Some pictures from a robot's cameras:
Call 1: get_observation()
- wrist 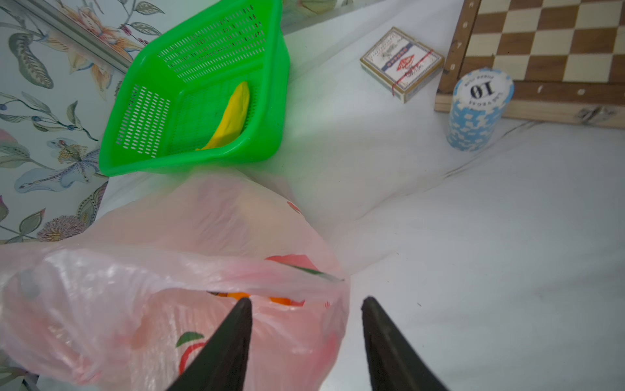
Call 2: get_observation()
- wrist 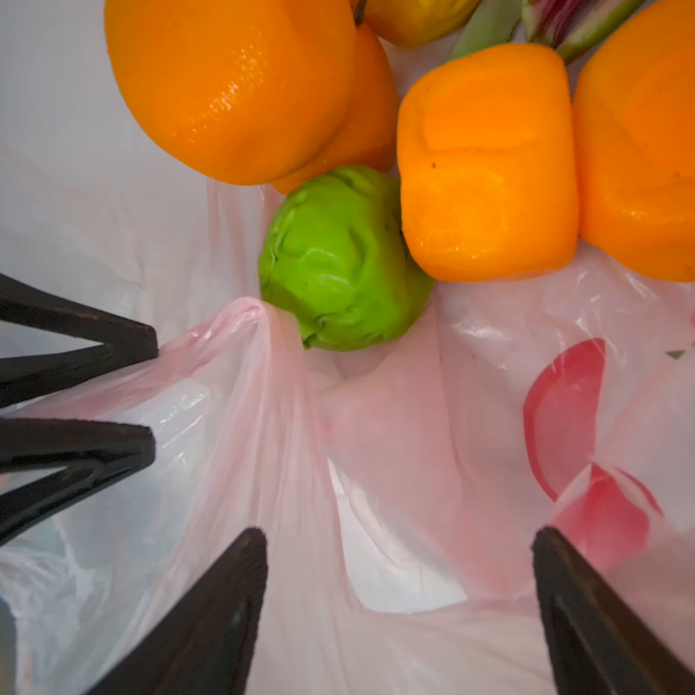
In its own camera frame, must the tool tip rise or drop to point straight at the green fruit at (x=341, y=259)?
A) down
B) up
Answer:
B)
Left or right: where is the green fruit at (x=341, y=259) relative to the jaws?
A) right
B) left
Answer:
B)
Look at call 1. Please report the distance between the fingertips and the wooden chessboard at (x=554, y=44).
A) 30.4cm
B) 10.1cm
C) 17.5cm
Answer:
A)
